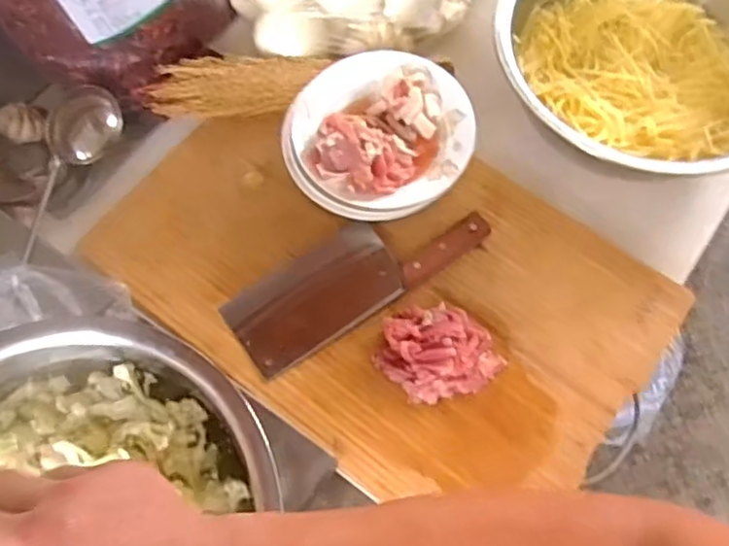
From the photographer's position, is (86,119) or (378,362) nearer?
(378,362)

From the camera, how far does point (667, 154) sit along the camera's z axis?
76.0cm

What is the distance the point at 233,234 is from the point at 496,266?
298mm

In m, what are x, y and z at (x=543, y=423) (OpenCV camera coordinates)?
(0.182, 0.152, 0.668)

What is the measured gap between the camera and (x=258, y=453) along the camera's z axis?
51.6cm

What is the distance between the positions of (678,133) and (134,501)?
72.4cm

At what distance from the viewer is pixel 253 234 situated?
75.1cm

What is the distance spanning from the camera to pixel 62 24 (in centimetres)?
72.2

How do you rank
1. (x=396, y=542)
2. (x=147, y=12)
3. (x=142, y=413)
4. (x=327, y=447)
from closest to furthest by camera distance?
(x=396, y=542), (x=142, y=413), (x=327, y=447), (x=147, y=12)

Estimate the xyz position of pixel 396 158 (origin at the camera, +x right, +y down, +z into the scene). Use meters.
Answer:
(0.035, -0.126, 0.725)

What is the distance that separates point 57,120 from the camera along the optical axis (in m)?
0.755

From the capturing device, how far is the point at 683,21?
33.69 inches

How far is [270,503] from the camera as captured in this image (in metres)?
0.509

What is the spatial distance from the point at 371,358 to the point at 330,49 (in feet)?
1.343

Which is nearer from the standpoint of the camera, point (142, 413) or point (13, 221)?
point (142, 413)

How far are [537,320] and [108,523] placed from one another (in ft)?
1.642

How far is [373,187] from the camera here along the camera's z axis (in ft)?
2.331

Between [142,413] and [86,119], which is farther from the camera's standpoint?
[86,119]

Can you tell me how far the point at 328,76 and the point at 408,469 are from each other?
0.451 metres

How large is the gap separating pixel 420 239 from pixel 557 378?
21.3cm

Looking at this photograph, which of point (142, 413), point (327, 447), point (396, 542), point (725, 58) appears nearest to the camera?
point (396, 542)

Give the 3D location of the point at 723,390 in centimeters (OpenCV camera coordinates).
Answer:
(82.1, 26.8, 150.5)

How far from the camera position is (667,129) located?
785mm
